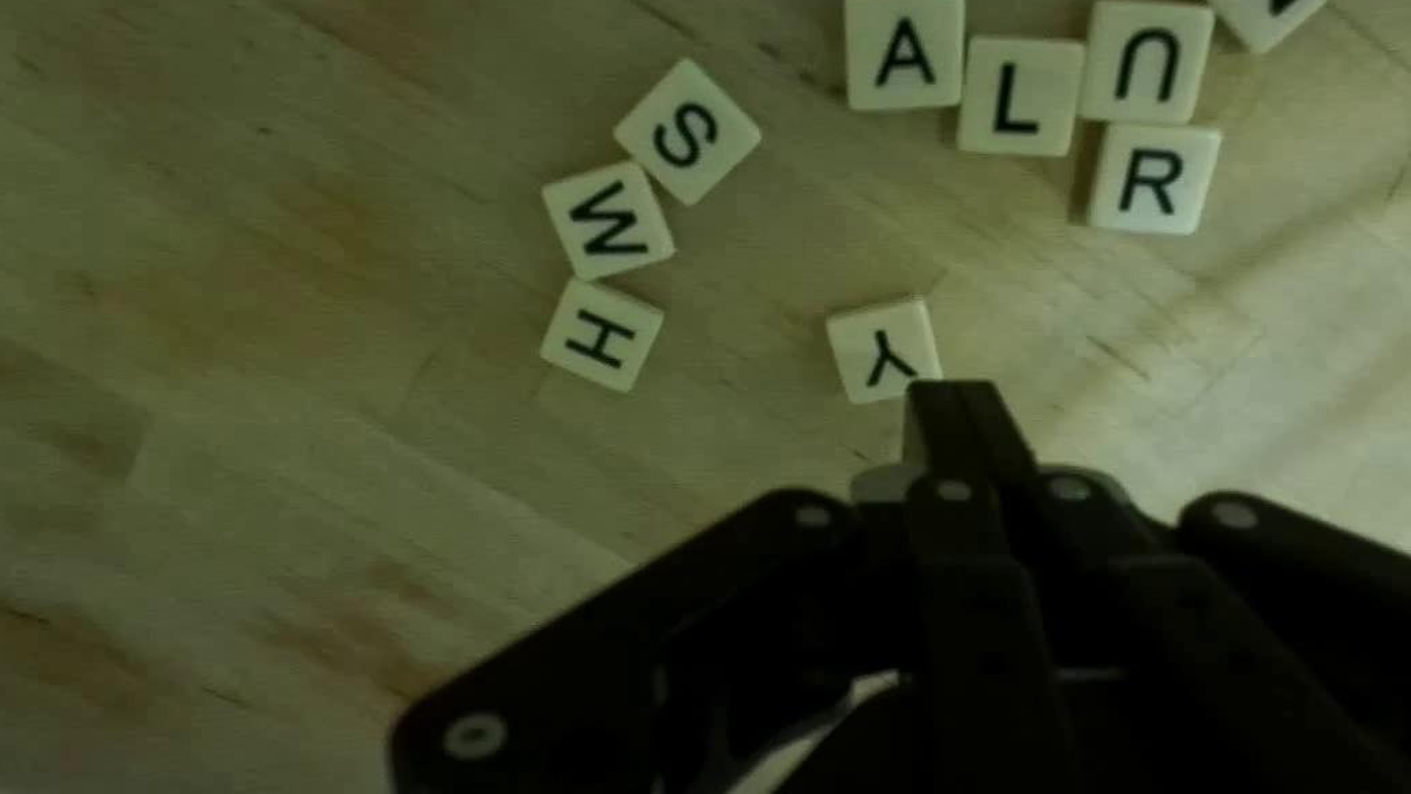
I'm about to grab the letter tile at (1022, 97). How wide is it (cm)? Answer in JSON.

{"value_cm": 1.9}

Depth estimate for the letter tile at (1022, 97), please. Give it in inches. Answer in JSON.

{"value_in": 6.5}

